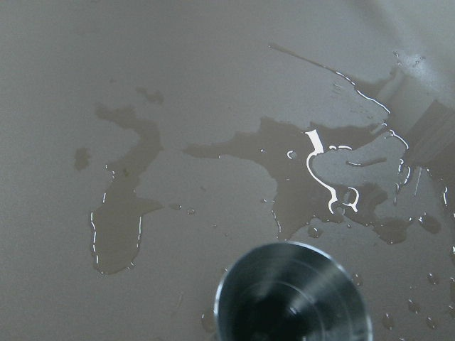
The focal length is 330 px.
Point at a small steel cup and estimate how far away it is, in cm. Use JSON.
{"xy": [285, 291], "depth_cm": 12.8}
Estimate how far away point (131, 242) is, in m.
0.225
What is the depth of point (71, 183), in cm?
24.6
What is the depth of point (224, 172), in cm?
26.9
